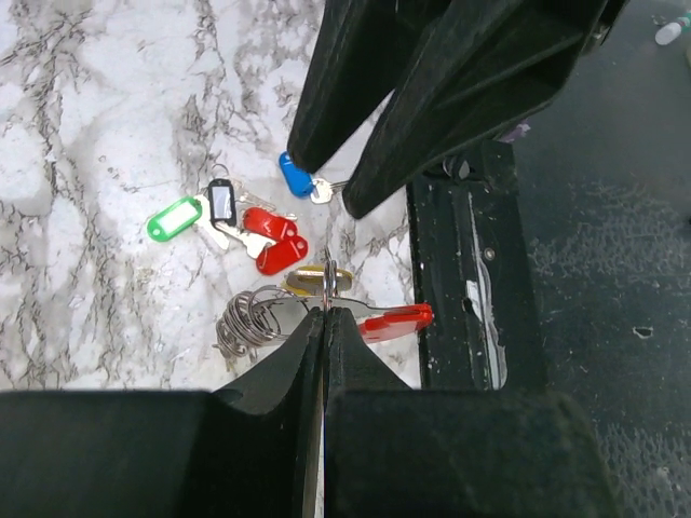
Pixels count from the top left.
Question: width of the green tag?
Answer: 2.2 cm, roughly.

Question: What is the maximum extent of the green tag?
Answer: Roughly 4.8 cm.

Question: Estimate the distance from the camera to the green tag.
Answer: It's roughly 35.0 cm from the lens.

